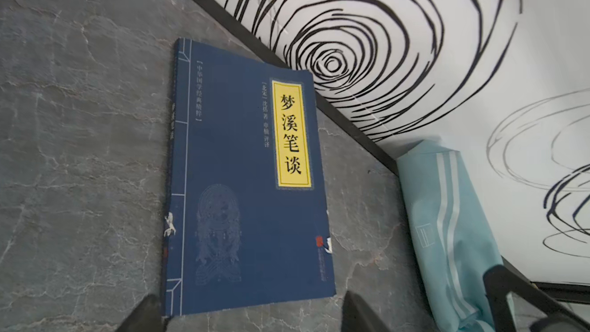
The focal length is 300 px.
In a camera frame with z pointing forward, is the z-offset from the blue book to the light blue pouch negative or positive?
positive
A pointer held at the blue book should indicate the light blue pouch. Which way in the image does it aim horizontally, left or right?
right
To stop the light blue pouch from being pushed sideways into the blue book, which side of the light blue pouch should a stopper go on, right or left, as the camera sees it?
left
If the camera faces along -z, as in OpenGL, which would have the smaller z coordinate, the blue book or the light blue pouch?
the light blue pouch
